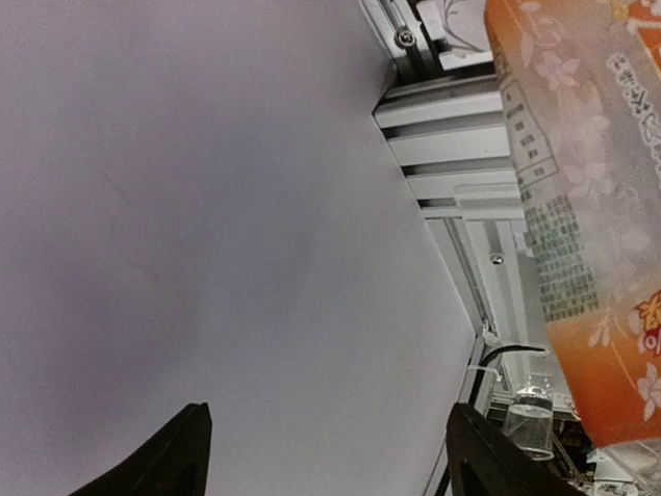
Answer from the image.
Question: How far back from the lens is point (359, 391)?
Answer: 7.8 in

Question: please estimate depth for point (277, 25)
Answer: 5.3 in

Question: Calculate the distance from point (151, 424) to point (115, 324).
Answer: 1.5 in

Question: Give me the range from the camera to point (151, 424).
Answer: 3.9 in

Question: i need the depth for point (501, 220)
Answer: 8.4 in

Question: Looking at this photo, what's the depth of point (447, 102)?
Answer: 6.5 in

